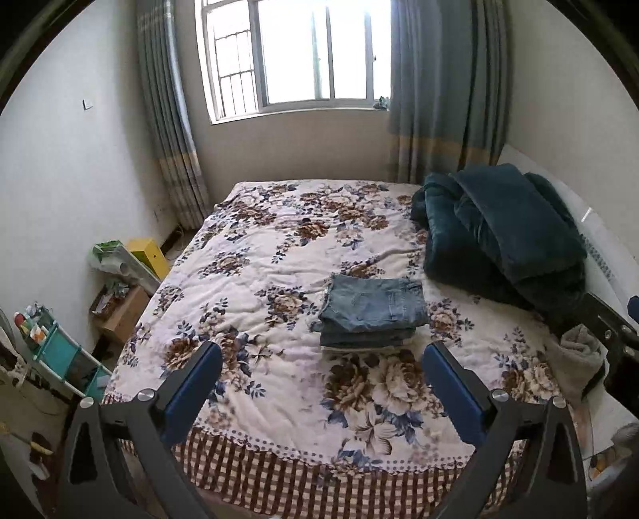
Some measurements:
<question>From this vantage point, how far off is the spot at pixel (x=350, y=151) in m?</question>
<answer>1.71</answer>
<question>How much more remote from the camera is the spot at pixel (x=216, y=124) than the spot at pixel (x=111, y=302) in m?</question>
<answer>0.42</answer>
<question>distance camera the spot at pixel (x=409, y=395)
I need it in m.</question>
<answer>0.62</answer>
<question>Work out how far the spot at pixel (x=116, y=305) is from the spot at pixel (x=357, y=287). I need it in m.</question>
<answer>1.65</answer>
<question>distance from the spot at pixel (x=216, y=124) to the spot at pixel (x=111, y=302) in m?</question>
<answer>1.63</answer>
